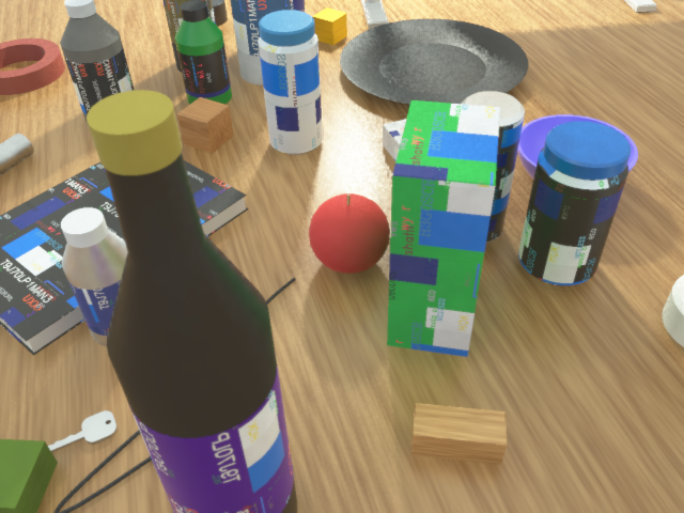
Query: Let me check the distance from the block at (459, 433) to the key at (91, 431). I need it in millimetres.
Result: 263
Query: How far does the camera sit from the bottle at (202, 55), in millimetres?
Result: 773
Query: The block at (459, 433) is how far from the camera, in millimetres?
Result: 451
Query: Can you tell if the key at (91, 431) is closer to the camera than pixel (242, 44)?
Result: Yes.
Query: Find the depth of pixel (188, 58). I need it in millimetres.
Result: 776
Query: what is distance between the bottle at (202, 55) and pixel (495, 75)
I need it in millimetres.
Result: 362
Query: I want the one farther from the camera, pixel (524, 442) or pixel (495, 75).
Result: pixel (495, 75)
